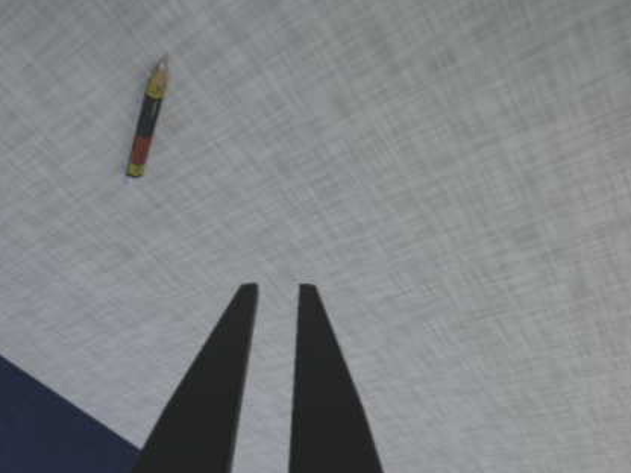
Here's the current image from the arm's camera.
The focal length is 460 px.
Determine whether the pencil at (x=146, y=128) or the spot at (x=628, y=6) is closer to the camera.
=> the spot at (x=628, y=6)
Determine whether the spot at (x=361, y=169) or the spot at (x=470, y=414) is closer to the camera.
=> the spot at (x=361, y=169)
Determine whether the spot at (x=607, y=466) or the spot at (x=543, y=276) is closer to the camera.
=> the spot at (x=543, y=276)
